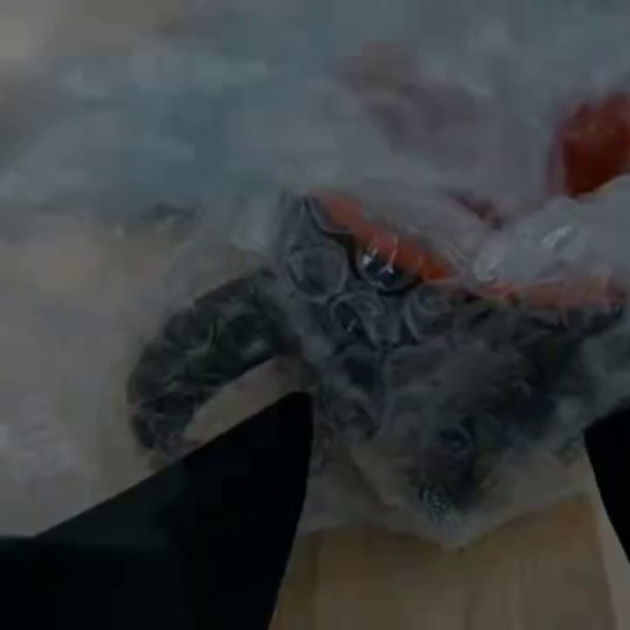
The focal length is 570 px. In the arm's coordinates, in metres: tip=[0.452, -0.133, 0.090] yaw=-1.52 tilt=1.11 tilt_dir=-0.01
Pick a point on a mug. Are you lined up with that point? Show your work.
Mug: at (408, 350)
Going straight down, the gripper lands at: (447, 418)
Offset right in the image ≈ -0.010 m
Offset up in the image ≈ -0.001 m
Image right, in the arm's axes = (cos(yaw), sin(yaw)) = (cos(-1.52), sin(-1.52)) = (0.051, -0.999)
Image up, in the arm's axes = (-sin(yaw), cos(yaw)) = (0.999, 0.051)
Move = offset right × image right + offset up × image up = -0.010 × (0.051, -0.999) + (-0.001) × (0.999, 0.051) = (-0.002, 0.010) m
Target = tip + move = (0.452, -0.133) + (-0.002, 0.010) = (0.450, -0.123) m
Length of the move = √((-0.002)² + 0.010²) = 0.010 m
Lined up (within 0.02 m)? 0.010 < 0.02, so yes
